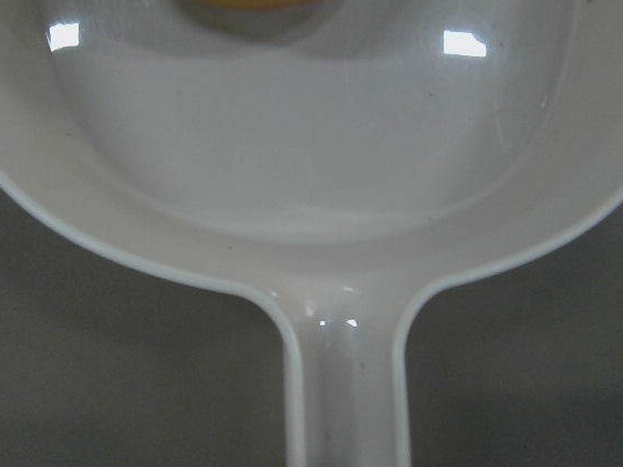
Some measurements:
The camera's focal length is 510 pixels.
In terms of distance to the camera, between the spot at pixel column 111, row 60 and the spot at pixel column 65, row 222 the larger belongs to the spot at pixel column 111, row 60.
The 3D distance between the spot at pixel column 187, row 280 and the spot at pixel column 65, row 80 comes to 101 mm.
In this image, the depth of the spot at pixel column 65, row 80 is roughly 180 mm.
The distance from the camera to the spot at pixel column 210, row 131 is 188 mm.
The scene depth at the spot at pixel column 79, row 216 is 135 mm.
The Euclidean distance from the spot at pixel column 111, row 60 to the spot at pixel column 79, row 216 measures 76 mm.
Looking through the camera, the spot at pixel column 324, row 288 is about 144 mm away.
The camera is separated from the spot at pixel column 187, row 280 by 125 mm.
